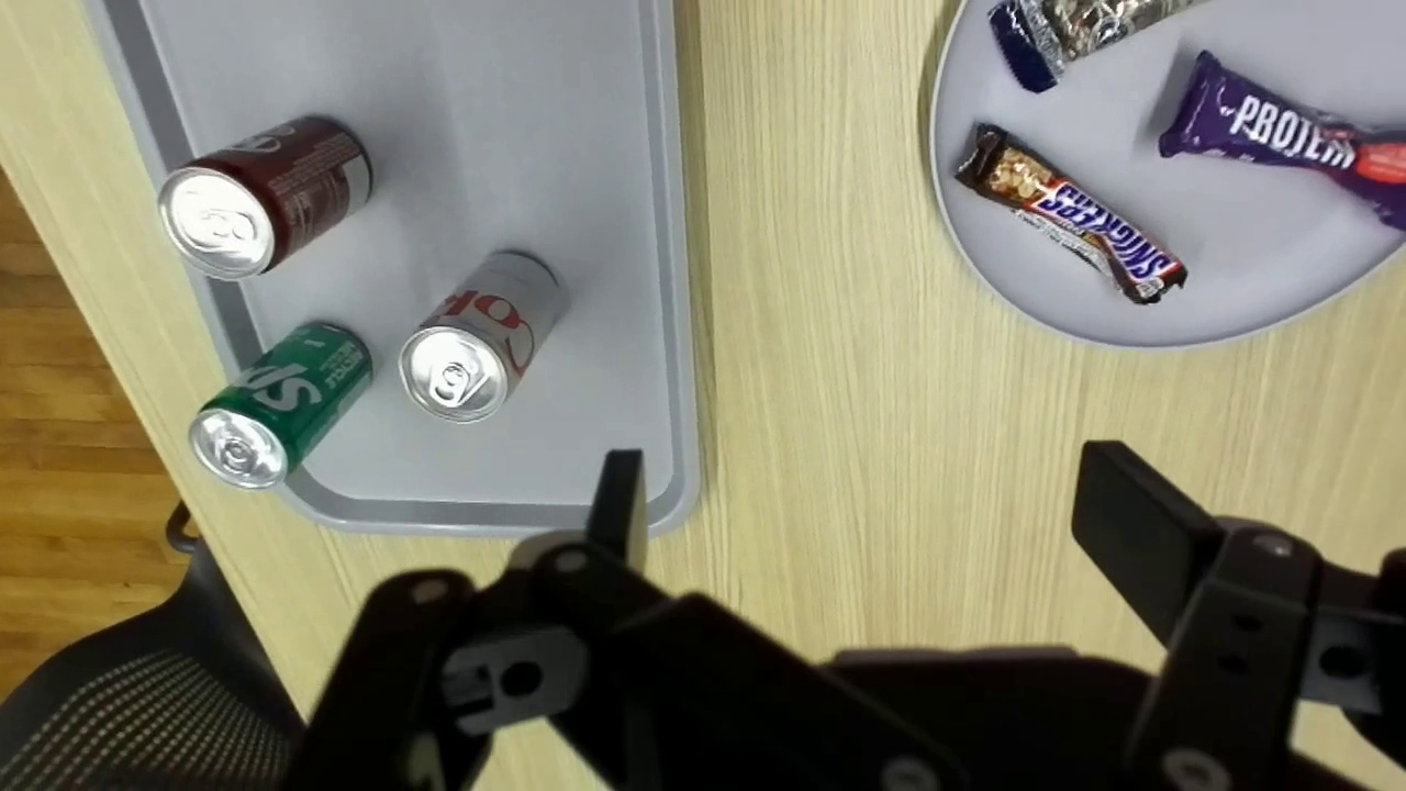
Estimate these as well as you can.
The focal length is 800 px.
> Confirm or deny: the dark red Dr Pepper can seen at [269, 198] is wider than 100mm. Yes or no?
No.
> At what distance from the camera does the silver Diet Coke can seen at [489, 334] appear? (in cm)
I'd estimate 39.1cm.
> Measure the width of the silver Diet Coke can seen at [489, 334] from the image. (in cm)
I'd put it at 5.3cm.
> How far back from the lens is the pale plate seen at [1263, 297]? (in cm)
It's 43.9cm away.
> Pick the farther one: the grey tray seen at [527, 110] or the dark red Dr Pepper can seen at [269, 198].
I'd go with the grey tray.
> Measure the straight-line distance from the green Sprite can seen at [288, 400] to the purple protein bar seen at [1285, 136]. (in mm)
Roughly 520mm.
